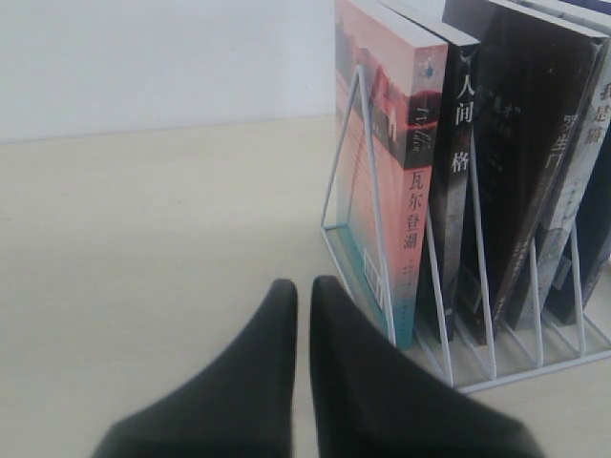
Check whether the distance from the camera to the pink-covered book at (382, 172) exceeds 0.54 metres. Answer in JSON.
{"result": false}
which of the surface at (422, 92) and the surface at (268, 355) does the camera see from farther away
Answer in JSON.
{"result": "surface at (422, 92)"}
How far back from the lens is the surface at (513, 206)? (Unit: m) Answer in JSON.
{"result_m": 0.290}
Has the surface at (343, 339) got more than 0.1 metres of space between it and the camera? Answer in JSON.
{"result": false}
